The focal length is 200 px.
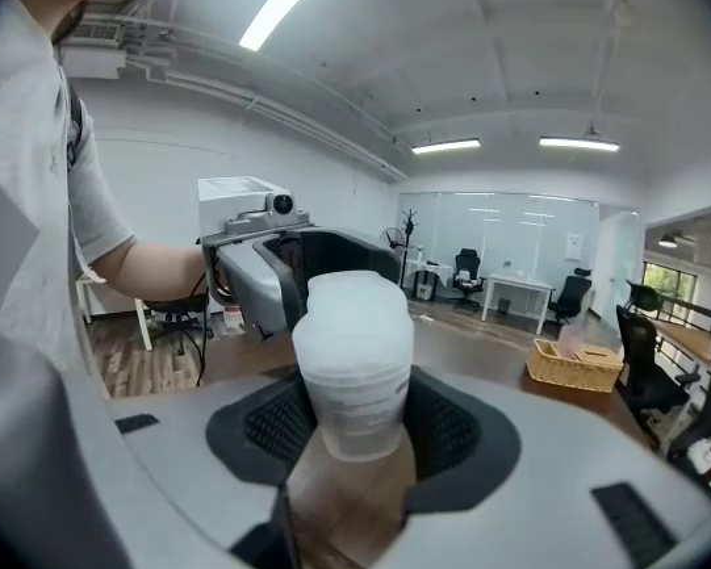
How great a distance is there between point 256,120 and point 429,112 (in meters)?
2.968

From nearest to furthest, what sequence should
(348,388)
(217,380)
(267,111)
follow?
(348,388) → (217,380) → (267,111)

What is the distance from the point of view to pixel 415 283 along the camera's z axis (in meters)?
3.887

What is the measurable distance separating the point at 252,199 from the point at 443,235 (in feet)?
14.392

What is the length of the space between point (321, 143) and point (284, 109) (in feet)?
4.056

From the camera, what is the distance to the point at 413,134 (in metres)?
3.475

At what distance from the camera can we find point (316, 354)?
0.236 ft

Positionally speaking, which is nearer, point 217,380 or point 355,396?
point 355,396

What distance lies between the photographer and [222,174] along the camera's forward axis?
86.47 inches

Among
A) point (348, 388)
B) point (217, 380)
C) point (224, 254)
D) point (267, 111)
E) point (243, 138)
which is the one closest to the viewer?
point (348, 388)

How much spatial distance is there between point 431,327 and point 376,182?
4.286m

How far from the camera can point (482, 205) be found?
3311mm

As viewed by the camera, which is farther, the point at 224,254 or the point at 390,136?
the point at 390,136

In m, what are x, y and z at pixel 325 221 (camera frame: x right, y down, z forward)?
(-0.565, -1.163, 3.539)

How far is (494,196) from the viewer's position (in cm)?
312.7

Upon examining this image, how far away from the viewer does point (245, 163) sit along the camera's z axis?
235.2cm

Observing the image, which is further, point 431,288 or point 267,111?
point 431,288

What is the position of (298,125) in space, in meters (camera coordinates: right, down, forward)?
(-0.831, -2.252, 2.288)

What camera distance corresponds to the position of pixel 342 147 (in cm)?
296.9

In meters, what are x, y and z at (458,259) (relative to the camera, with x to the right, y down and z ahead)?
(2.049, -0.481, 3.667)

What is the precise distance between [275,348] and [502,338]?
2846 mm

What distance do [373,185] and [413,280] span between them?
7.626ft

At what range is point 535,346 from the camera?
0.482 m
